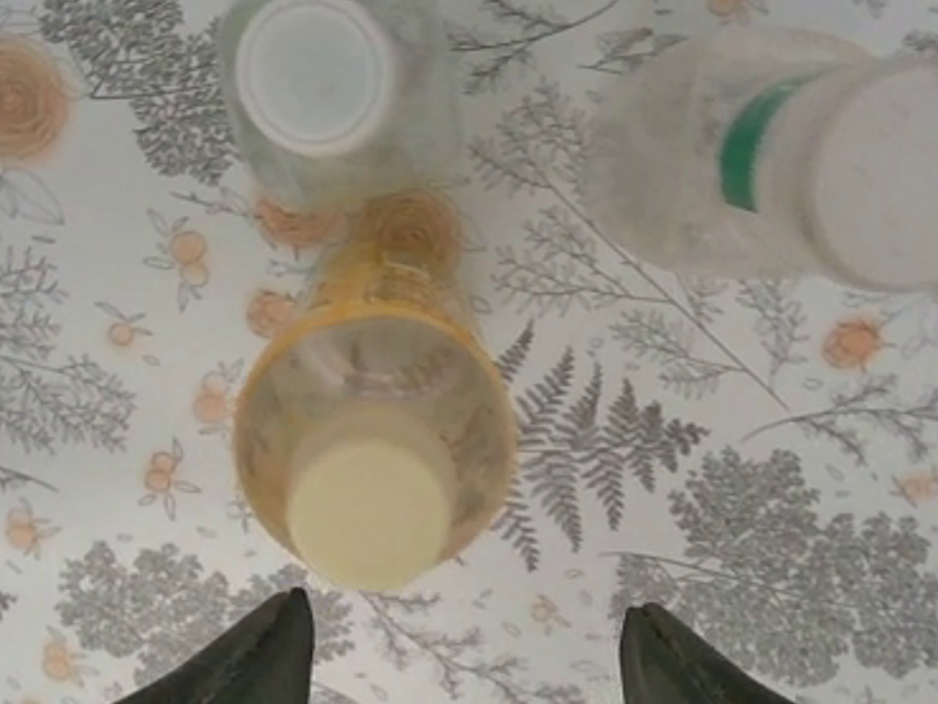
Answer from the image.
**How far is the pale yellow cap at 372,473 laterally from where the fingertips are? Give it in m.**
0.016 left

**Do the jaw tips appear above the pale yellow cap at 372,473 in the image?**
no

